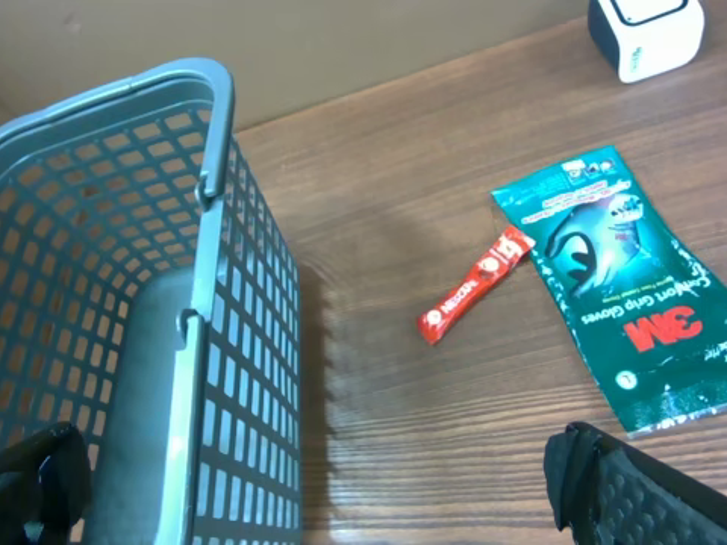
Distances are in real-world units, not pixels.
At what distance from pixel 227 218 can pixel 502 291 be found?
307 millimetres

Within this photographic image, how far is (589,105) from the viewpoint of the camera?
62.2 cm

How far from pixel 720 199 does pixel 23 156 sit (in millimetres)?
703

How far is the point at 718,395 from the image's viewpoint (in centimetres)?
41.9

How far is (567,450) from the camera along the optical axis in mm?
97

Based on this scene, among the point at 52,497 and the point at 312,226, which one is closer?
the point at 52,497

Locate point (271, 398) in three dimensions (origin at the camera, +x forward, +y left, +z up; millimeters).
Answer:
(400, 76, -104)

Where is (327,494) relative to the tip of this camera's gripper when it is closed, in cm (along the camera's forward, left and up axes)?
(37.7, 2.7, -18.0)

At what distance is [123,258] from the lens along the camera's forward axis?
60.3cm

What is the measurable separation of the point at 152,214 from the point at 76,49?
301 mm

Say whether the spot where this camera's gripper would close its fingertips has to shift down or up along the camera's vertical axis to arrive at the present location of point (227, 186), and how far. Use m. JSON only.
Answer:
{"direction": "up", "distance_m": 0.100}

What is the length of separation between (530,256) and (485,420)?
180mm

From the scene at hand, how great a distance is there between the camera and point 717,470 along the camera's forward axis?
1.333 feet

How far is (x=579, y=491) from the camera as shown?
0.091 meters

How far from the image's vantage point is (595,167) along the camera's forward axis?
56.4 cm

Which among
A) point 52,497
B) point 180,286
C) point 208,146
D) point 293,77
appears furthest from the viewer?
point 293,77

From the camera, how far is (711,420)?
42.4 centimetres

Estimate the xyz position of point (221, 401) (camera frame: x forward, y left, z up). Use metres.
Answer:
(0.300, 0.089, -0.081)

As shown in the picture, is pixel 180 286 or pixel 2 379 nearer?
pixel 2 379

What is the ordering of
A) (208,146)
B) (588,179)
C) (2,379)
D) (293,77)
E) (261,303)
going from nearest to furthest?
(208,146) < (261,303) < (2,379) < (588,179) < (293,77)

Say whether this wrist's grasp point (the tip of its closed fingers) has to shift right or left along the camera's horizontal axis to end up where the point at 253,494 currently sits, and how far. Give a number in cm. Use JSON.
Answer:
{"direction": "left", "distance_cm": 6.9}

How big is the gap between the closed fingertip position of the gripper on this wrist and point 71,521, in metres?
0.048

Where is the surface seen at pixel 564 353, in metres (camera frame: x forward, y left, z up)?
(0.482, -0.189, -0.077)

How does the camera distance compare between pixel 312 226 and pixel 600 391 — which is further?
pixel 312 226

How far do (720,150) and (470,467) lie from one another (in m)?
0.425

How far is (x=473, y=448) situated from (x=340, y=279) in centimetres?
24.2

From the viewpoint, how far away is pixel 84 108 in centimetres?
43.3
